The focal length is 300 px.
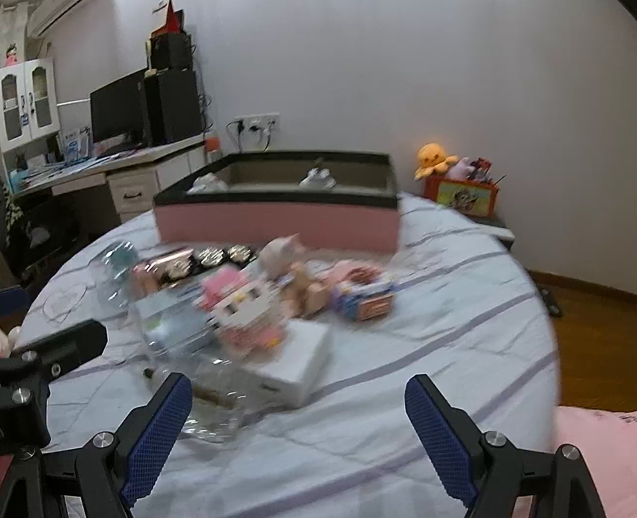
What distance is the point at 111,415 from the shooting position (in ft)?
0.420

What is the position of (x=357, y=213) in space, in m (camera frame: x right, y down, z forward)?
(0.036, -0.043, 0.277)

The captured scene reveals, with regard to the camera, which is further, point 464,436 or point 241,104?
point 241,104

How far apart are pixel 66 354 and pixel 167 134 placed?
1.350m

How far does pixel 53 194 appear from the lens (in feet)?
3.820

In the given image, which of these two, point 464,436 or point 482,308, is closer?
point 464,436

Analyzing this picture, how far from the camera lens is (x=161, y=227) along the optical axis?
1.056 ft

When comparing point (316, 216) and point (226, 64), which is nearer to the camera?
point (316, 216)

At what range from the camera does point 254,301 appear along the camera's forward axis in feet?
0.513

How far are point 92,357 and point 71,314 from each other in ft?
0.517

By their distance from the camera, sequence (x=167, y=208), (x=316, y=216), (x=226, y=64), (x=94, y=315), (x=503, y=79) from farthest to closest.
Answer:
(x=226, y=64) → (x=503, y=79) → (x=167, y=208) → (x=316, y=216) → (x=94, y=315)

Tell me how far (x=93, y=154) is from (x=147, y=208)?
108.3 centimetres

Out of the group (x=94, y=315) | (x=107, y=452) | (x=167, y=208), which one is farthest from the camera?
(x=167, y=208)

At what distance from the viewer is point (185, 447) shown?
0.118 meters

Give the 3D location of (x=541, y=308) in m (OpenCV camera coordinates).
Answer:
(0.200, 0.036, 0.213)

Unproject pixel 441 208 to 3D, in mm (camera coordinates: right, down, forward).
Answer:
(173, -75, 400)

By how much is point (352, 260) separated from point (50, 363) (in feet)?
0.810

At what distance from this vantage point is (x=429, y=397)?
3.54 inches

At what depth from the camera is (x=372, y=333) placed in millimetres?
193

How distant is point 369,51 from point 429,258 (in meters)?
1.287

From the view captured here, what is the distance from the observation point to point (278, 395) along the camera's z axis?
0.472 ft

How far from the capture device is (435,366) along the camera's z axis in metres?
0.166

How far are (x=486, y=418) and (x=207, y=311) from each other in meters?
0.174
